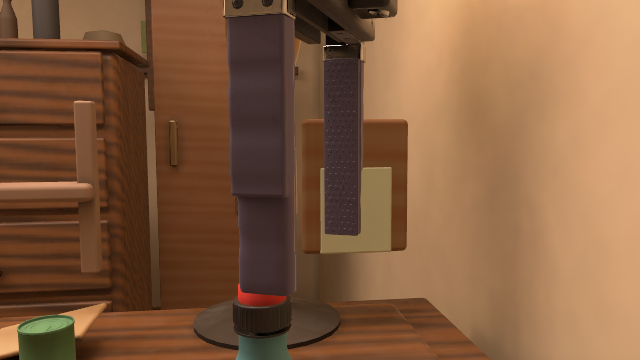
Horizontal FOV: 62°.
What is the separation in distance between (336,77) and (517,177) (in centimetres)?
58.5

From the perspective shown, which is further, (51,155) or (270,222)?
(51,155)

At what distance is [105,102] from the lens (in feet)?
5.30

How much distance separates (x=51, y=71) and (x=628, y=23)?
1.51 metres

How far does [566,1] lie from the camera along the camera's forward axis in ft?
2.33

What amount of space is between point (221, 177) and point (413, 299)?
1215mm

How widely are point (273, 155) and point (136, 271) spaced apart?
5.777ft

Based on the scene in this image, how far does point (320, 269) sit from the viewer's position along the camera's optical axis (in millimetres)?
3281

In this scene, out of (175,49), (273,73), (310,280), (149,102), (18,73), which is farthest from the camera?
(310,280)

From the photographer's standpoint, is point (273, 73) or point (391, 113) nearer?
point (273, 73)

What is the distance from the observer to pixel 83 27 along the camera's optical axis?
3.03 meters

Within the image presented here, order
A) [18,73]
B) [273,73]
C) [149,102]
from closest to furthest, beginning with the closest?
[273,73], [18,73], [149,102]

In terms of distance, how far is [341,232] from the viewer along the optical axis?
36.5cm

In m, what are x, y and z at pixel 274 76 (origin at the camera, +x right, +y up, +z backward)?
(-0.019, 0.042, -0.216)

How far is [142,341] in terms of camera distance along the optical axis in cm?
79.3

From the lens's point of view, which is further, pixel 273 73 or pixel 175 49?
pixel 175 49

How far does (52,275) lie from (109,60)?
2.236 ft

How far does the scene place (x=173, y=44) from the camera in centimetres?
198.5

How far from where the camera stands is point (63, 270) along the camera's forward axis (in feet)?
5.35

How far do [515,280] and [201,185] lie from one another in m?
1.42

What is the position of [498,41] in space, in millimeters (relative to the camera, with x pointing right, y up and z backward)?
(306, 237, -906)

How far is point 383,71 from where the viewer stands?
1678 mm

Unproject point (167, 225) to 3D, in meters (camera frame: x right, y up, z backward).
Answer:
(-0.588, -0.176, -2.042)
